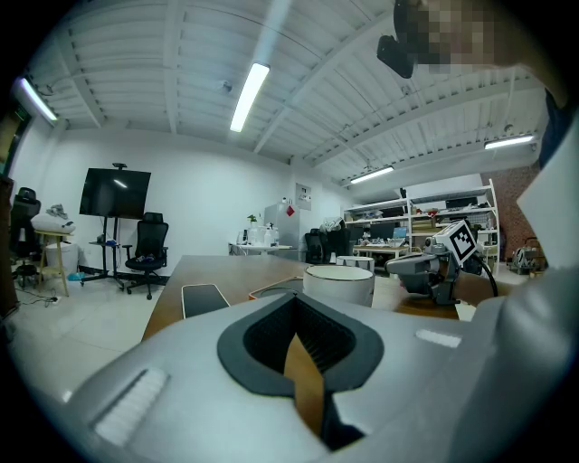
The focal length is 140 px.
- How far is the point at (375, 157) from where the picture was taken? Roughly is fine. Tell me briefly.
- I'd estimate 9 ft.
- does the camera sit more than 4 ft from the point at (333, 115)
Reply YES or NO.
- YES
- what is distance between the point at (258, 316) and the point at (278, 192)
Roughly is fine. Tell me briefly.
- Approximately 10 ft.
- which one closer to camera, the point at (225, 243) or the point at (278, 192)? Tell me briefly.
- The point at (225, 243) is closer.
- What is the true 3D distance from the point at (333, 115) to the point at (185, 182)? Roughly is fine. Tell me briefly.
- Looks like 9 ft.
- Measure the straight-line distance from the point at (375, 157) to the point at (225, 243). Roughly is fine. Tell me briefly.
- Best guess: 13 ft.
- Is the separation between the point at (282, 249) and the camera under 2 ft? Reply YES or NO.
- NO
